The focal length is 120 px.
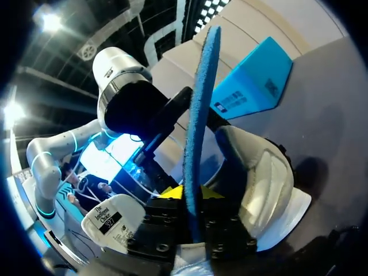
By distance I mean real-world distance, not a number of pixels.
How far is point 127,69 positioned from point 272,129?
11.89 inches

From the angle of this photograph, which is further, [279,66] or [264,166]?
[279,66]

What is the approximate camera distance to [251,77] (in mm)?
240

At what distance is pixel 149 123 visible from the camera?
0.148m

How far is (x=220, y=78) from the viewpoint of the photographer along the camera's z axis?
1.743 meters

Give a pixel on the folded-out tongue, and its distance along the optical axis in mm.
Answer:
[112, 221], 89 mm

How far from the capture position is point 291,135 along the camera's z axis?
16.0cm

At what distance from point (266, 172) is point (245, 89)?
284mm

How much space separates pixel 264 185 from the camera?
7.3 cm

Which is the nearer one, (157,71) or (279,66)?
(279,66)

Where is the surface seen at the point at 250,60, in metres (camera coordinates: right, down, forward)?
(0.150, -0.210, 0.234)

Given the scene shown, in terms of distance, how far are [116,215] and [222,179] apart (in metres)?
0.124

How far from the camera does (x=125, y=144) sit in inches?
63.19

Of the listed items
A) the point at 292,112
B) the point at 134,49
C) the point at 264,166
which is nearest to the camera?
the point at 264,166

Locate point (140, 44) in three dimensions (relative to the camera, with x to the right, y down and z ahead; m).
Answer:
(-2.017, -3.732, 3.218)

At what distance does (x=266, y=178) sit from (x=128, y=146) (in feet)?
6.033

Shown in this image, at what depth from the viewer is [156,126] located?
148 mm

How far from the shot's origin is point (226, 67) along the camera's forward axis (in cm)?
182.6
